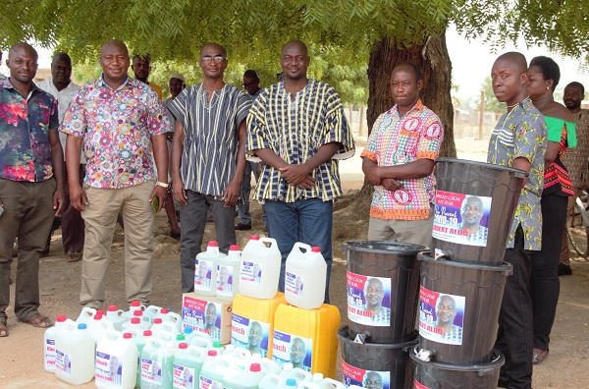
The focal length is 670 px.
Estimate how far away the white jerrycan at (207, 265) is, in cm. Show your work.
Edges: (213, 240), (201, 295)
Real span ≈ 39.9 cm
Apparent span = sqrt((213 - 201)^2 + (295 - 240)^2) = 56 px
Depth = focal length * real span / apparent span = 670 * 39.9 / 56 = 477.4 cm
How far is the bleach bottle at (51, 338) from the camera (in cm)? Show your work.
Edges: (66, 316), (44, 369)
Real span ≈ 37.9 cm
Apparent span = sqrt((66 - 44)^2 + (369 - 316)^2) = 57 px
Depth = focal length * real span / apparent span = 670 * 37.9 / 57 = 445.5 cm
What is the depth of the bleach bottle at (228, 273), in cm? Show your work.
Edges: (230, 245), (226, 301)
Real span ≈ 39.0 cm
Apparent span = sqrt((230 - 226)^2 + (301 - 245)^2) = 56 px
Depth = focal length * real span / apparent span = 670 * 39.0 / 56 = 466.6 cm
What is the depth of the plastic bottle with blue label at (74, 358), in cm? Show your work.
Edges: (79, 323), (77, 385)
Real span ≈ 40.0 cm
Apparent span = sqrt((79 - 77)^2 + (385 - 323)^2) = 62 px
Depth = focal length * real span / apparent span = 670 * 40.0 / 62 = 432.3 cm
